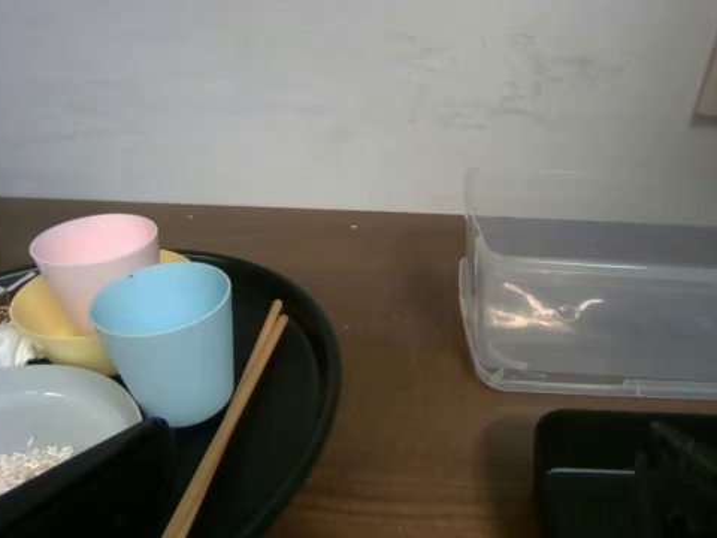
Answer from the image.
The pink cup at (97, 247) is the destination. Which way should the shallow black tray at (283, 426) be pushed: left or right?
left
What camera-frame translation would place the shallow black tray at (283, 426) exactly where the chopstick at (187, 510) is (left/right, up/down, forward/back)? Use cm. Round it.
left by 3 cm, down by 2 cm and back by 7 cm
Measured from the shallow black tray at (283, 426), is the pink cup at (97, 247) up or down in the camera frame?
up
Does the chopstick at (187, 510) have to move farther from or closer to the camera to get to the pink cup at (97, 247)?
farther
